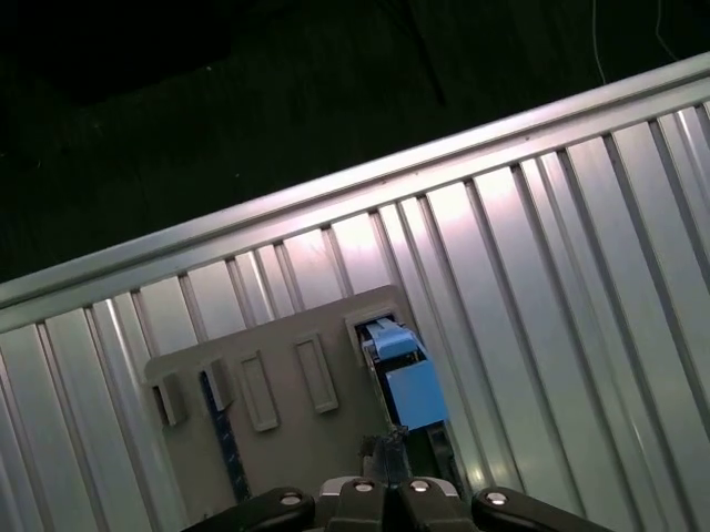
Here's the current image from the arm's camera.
the table at (533, 277) distance to camera: 14 in
pixel (639, 156) distance to camera: 14 in
the stand at (277, 345) distance to camera: 13 in
